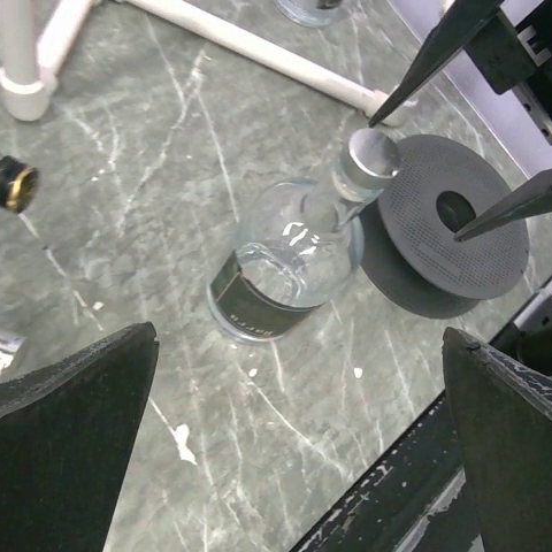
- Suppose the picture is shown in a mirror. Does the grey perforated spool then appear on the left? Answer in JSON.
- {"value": "yes"}
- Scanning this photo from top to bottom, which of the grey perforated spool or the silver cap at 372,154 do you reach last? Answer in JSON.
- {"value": "the grey perforated spool"}
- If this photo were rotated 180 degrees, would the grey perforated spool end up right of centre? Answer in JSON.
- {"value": "no"}
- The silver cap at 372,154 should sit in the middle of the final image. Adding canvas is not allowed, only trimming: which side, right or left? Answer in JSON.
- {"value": "left"}
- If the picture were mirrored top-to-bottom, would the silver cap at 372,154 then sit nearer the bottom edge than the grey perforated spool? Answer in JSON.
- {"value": "yes"}
